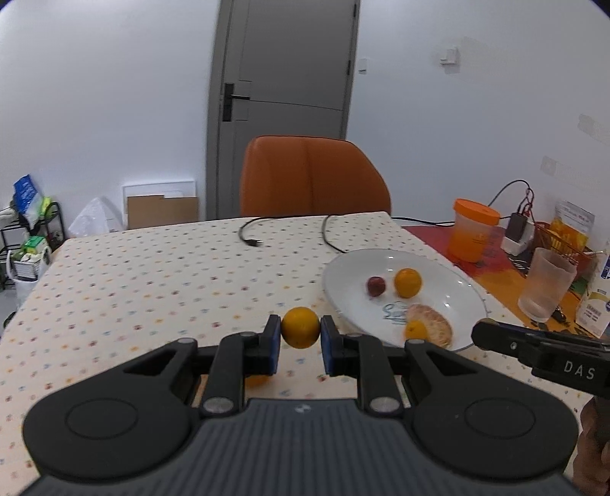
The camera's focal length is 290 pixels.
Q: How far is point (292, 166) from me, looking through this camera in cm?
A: 71.9
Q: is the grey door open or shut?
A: The door looks shut.
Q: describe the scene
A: A black gripper is over a table with a pale, floral-patterned cover, with a small round orange fruit between its jaws. To the right are a white dish with more items on it, a container, a cup and some cables. A chair, white walls and a grey door are in the background.
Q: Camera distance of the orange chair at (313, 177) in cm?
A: 77.9
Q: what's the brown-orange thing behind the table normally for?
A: sitting on
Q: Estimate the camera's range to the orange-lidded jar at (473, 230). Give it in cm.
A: 47.6
